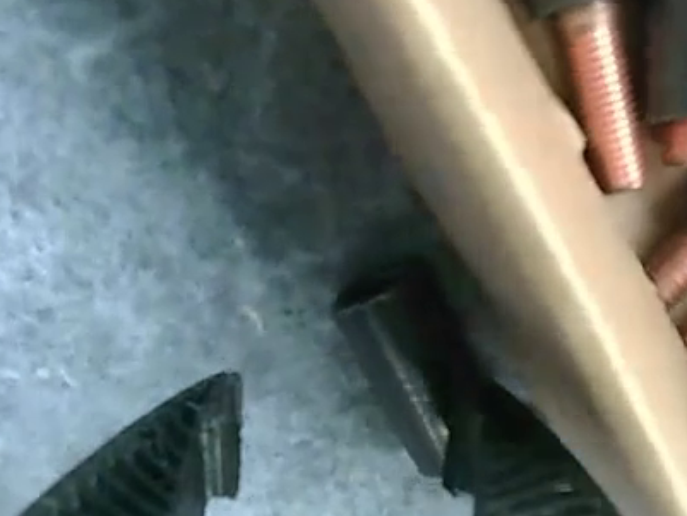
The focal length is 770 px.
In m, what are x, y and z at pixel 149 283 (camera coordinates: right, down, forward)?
(-0.034, 0.005, 0.134)

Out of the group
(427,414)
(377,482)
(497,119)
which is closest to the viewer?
(497,119)

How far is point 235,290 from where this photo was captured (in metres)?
0.136

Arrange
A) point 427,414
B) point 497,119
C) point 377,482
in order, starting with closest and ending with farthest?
point 497,119 < point 427,414 < point 377,482

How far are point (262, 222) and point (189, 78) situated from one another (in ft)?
0.091

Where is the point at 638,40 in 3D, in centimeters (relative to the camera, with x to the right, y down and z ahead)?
(4.9, -3.7, 13.2)

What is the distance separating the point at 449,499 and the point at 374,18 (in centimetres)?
9.3

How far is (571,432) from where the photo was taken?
0.121 metres

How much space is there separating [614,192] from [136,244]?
0.272 ft

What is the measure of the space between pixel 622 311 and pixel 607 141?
4.0 centimetres

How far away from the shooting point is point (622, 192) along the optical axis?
141 mm

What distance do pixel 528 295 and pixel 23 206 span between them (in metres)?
0.086

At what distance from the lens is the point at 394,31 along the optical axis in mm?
84

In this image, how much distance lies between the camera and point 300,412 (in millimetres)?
140

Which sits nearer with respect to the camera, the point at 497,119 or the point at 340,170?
the point at 497,119

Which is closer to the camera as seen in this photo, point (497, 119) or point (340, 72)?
point (497, 119)

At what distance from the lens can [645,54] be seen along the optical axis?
0.131 m

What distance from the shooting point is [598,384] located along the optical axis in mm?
91

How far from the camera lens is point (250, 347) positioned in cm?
13.7

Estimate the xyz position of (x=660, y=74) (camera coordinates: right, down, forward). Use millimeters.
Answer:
(50, -29, 126)

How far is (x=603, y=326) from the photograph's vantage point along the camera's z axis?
0.289 ft

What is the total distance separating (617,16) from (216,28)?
0.218ft
